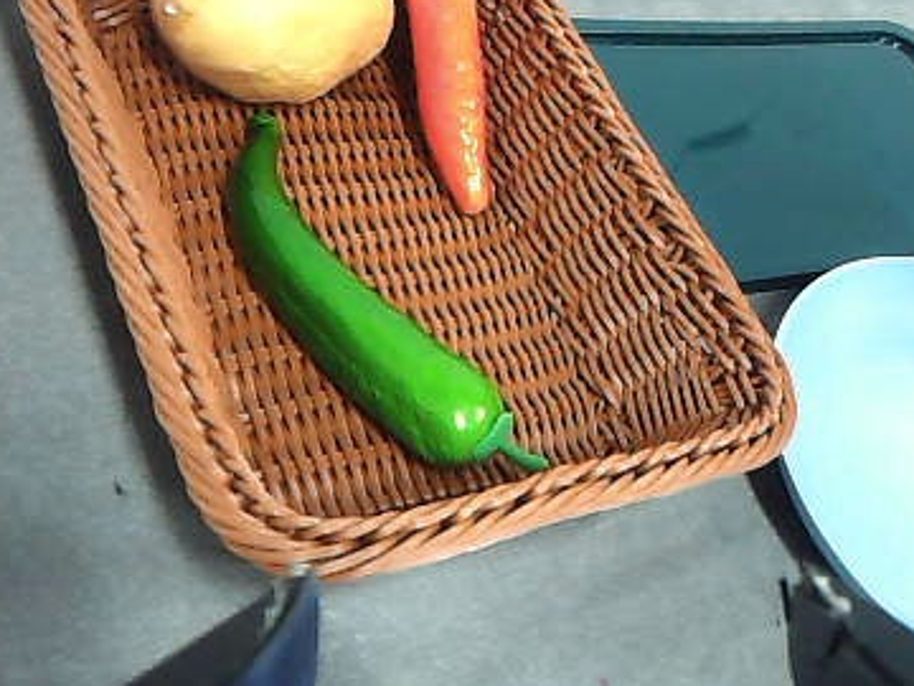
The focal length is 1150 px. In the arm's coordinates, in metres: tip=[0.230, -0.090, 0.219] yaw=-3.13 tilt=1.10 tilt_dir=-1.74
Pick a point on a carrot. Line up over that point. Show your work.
Carrot: at (435, 8)
Where the gripper would land: below the picture
Gap right in the picture ≈ -0.003 m
Gap up in the picture ≈ 0.327 m
Picture right, in the arm's axes = (cos(yaw), sin(yaw)) = (cos(-3.13), sin(-3.13)) = (-1.000, -0.012)
Picture up, in the arm's axes = (-sin(yaw), cos(yaw)) = (0.012, -1.000)
Move = gap right * picture right + gap up * picture up = -0.003 * (-1.000, -0.012) + 0.327 * (0.012, -1.000) = (0.007, -0.327) m
Target = tip + move = (0.230, -0.090) + (0.007, -0.327) = (0.237, -0.417) m
Distance to move = sqrt(0.007^2 + (-0.327)^2) = 0.327 m
Lined up already (within 0.02 m)? 0.327 >= 0.02, so no
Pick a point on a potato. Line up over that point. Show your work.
Potato: at (275, 8)
Where the gripper would land: below the picture
Gap right in the picture ≈ -0.057 m
Gap up in the picture ≈ 0.287 m
Picture right, in the arm's axes = (cos(yaw), sin(yaw)) = (cos(-3.13), sin(-3.13)) = (-1.000, -0.012)
Picture up, in the arm's axes = (-sin(yaw), cos(yaw)) = (0.012, -1.000)
Move = gap right * picture right + gap up * picture up = -0.057 * (-1.000, -0.012) + 0.287 * (0.012, -1.000) = (0.060, -0.286) m
Target = tip + move = (0.230, -0.090) + (0.060, -0.286) = (0.290, -0.376) m
Distance to move = sqrt(0.060^2 + (-0.286)^2) = 0.292 m
Lined up already (within 0.02 m)? 0.292 >= 0.02, so no
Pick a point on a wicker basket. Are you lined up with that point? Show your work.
Wicker basket: at (110, 222)
Where the gripper would land: below the picture
Gap right in the picture ≈ -0.084 m
Gap up in the picture ≈ 0.178 m
Picture right, in the arm's axes = (cos(yaw), sin(yaw)) = (cos(-3.13), sin(-3.13)) = (-1.000, -0.012)
Picture up, in the arm's axes = (-sin(yaw), cos(yaw)) = (0.012, -1.000)
Move = gap right * picture right + gap up * picture up = -0.084 * (-1.000, -0.012) + 0.178 * (0.012, -1.000) = (0.086, -0.177) m
Target = tip + move = (0.230, -0.090) + (0.086, -0.177) = (0.316, -0.267) m
Distance to move = sqrt(0.086^2 + (-0.177)^2) = 0.197 m
Lined up (within 0.02 m)? 0.197 >= 0.02, so no
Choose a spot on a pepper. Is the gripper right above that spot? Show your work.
Pepper: at (351, 308)
Where the gripper would land: below the picture
Gap right in the picture ≈ -0.015 m
Gap up in the picture ≈ 0.187 m
Picture right, in the arm's axes = (cos(yaw), sin(yaw)) = (cos(-3.13), sin(-3.13)) = (-1.000, -0.012)
Picture up, in the arm's axes = (-sin(yaw), cos(yaw)) = (0.012, -1.000)
Move = gap right * picture right + gap up * picture up = -0.015 * (-1.000, -0.012) + 0.187 * (0.012, -1.000) = (0.017, -0.187) m
Target = tip + move = (0.230, -0.090) + (0.017, -0.187) = (0.247, -0.277) m
Distance to move = sqrt(0.017^2 + (-0.187)^2) = 0.188 m
Lined up (within 0.02 m)? 0.188 >= 0.02, so no
